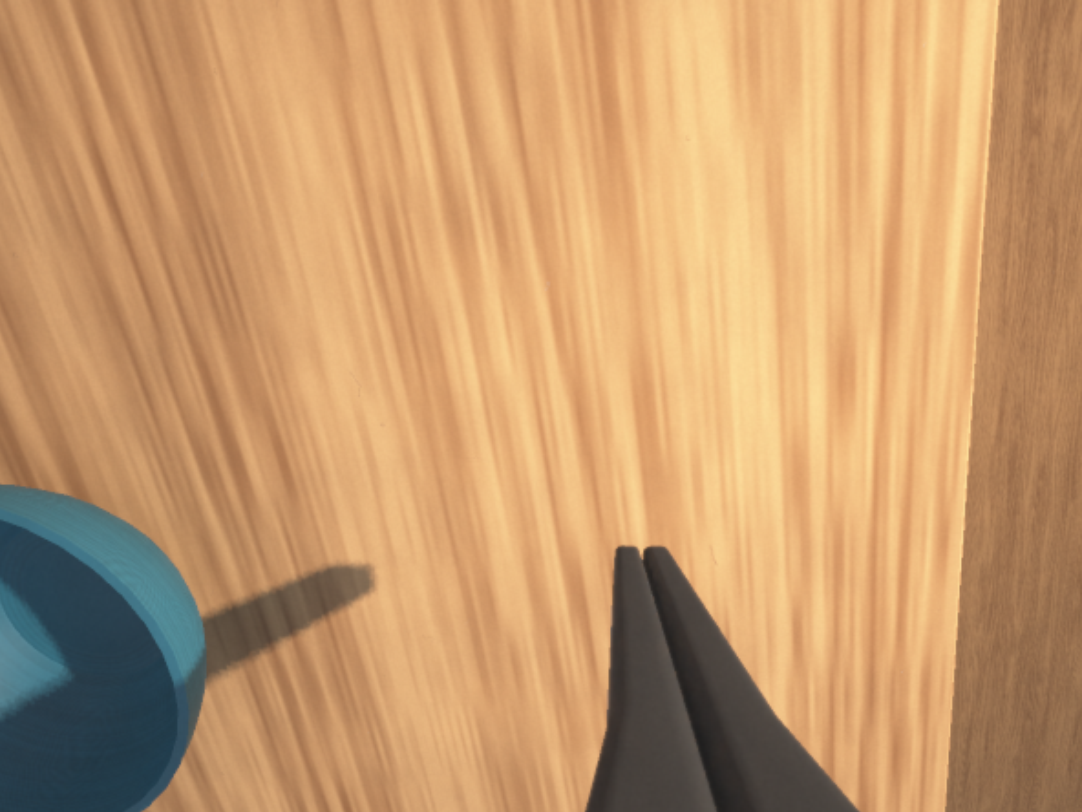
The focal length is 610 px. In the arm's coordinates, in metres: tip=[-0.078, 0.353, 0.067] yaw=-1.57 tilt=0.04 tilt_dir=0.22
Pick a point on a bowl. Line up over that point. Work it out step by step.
Bowl: at (63, 666)
Going straight down, the gripper lands at: (610, 463)
Gap right in the image ≈ -0.186 m
Gap up in the image ≈ -0.080 m
Image right, in the arm's axes = (cos(yaw), sin(yaw)) = (cos(-1.57), sin(-1.57)) = (0.001, -1.000)
Image up, in the arm's axes = (-sin(yaw), cos(yaw)) = (1.000, 0.001)
Move = gap right × image right + gap up × image up = -0.186 × (0.001, -1.000) + (-0.080) × (1.000, 0.001) = (-0.080, 0.186) m
Target = tip + move = (-0.078, 0.353) + (-0.080, 0.186) = (-0.158, 0.539) m
Length of the move = √((-0.080)² + 0.186²) = 0.202 m
Already lined up (within 0.02 m)? 0.202 ≥ 0.02, so no
